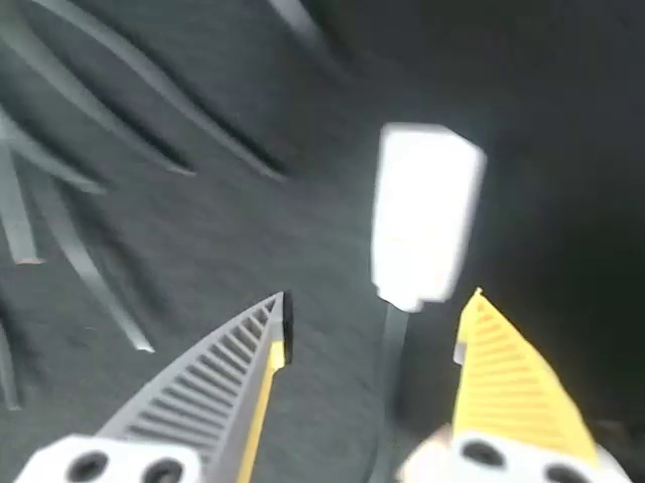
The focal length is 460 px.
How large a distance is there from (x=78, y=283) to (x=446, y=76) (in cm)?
15.9

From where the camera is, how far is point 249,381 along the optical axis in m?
0.10

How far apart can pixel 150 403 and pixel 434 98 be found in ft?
0.41

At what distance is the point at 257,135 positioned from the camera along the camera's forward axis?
0.16 meters

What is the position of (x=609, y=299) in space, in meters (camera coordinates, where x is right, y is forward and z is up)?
(0.107, 0.166, -0.023)

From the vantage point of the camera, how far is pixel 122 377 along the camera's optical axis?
19.6 cm

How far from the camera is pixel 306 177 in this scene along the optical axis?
0.16 m

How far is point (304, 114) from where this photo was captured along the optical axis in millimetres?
157

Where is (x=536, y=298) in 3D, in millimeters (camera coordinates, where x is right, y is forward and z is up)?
(82, 169, -23)

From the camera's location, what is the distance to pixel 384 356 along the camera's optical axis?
0.18 meters

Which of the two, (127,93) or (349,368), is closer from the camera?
(127,93)

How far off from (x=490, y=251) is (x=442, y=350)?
4.4cm

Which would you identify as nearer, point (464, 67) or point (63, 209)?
point (464, 67)

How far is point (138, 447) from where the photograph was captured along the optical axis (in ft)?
0.24

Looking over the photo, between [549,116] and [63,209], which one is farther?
[63,209]

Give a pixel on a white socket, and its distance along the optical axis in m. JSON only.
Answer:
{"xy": [423, 211], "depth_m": 0.162}

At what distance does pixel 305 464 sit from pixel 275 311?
0.12 m

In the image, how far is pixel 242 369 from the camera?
100 millimetres
